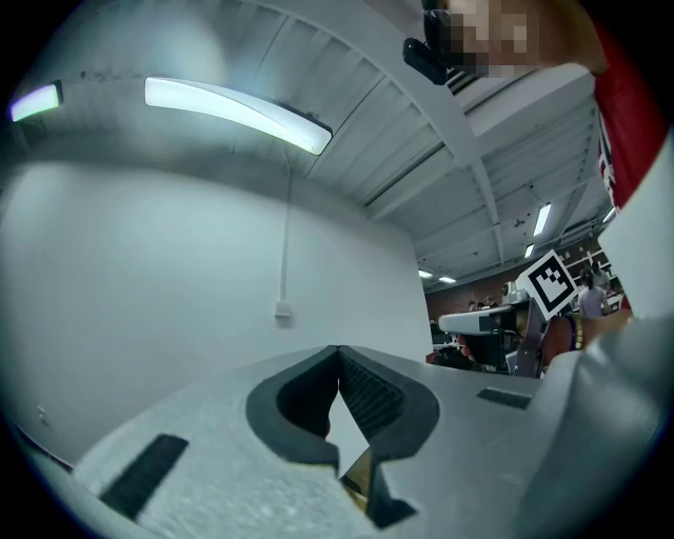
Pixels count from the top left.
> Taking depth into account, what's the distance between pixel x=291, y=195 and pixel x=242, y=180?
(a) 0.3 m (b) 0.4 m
(b) 0.4 m
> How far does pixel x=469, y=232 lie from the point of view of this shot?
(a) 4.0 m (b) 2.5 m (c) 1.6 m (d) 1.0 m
(b) 2.5 m
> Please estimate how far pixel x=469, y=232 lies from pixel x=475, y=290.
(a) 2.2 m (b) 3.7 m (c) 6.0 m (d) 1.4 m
(b) 3.7 m
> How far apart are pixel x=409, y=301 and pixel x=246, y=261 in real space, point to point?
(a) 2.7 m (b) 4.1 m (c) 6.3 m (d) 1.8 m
(d) 1.8 m
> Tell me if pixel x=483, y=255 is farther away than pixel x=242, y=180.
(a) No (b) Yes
(b) Yes
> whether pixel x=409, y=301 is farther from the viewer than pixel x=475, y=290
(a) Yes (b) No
(b) No
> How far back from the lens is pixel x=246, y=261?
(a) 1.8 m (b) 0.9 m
(b) 0.9 m
